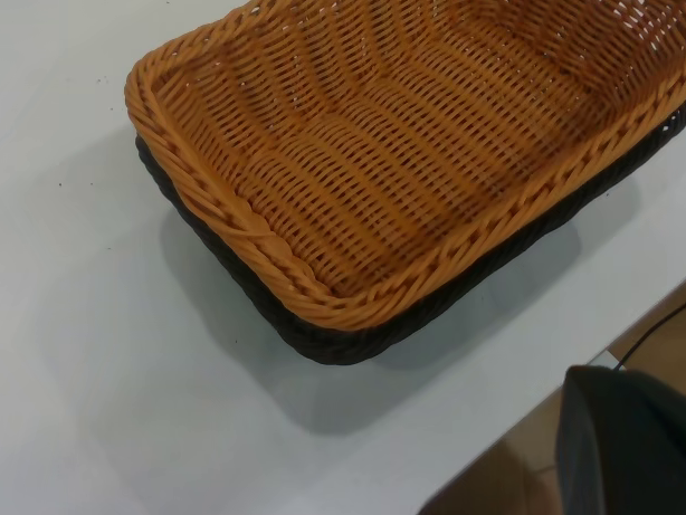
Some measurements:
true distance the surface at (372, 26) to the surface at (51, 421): 0.323 m
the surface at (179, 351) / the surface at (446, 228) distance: 0.192 m
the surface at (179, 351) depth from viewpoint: 0.453 m
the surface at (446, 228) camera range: 0.417 m
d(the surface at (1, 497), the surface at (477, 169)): 0.348 m
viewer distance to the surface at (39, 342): 0.454 m
